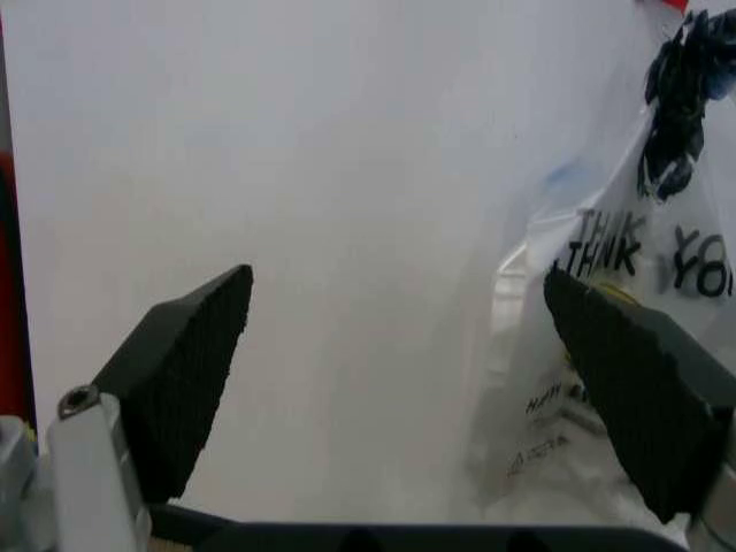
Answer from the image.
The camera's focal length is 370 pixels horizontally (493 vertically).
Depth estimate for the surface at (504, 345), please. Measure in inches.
17.4 inches.
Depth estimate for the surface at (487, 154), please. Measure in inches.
17.8 inches.
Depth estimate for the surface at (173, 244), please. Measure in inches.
19.9 inches.
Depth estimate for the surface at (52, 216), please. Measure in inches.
20.2 inches.
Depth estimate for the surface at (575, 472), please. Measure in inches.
19.4 inches.
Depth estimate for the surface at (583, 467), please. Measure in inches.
19.3 inches.
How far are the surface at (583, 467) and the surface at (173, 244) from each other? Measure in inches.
23.3 inches.
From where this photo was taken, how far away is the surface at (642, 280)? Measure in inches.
17.2 inches.
